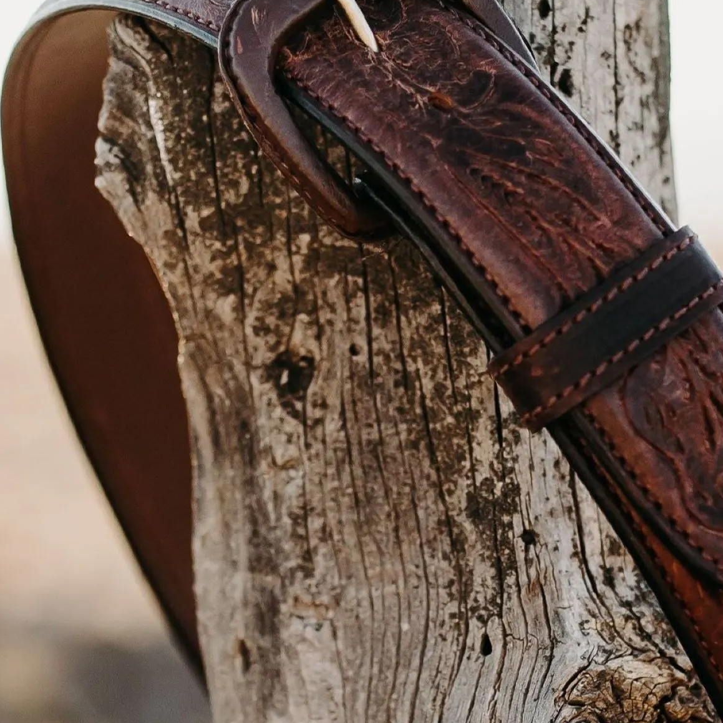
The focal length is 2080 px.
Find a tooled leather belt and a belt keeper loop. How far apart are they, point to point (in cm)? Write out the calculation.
Tooled leather belt: pixel (552, 340), depth ~ 34.8 cm
Belt keeper loop: pixel (609, 329), depth ~ 35.1 cm
Gap in the image plane ~ 1.0 cm
Depth gap = 35.1 - 34.8 = 0.3 cm
Total distance = sqrt(gap in the image plane**2 + depth gap**2) = sqrt(1.0**2 + 0.3**2) = 1.0 cm
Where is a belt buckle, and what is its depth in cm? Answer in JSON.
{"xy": [299, 4], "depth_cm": 36.8}
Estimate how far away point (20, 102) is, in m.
0.453
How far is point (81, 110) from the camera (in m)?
0.463
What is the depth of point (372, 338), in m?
0.387
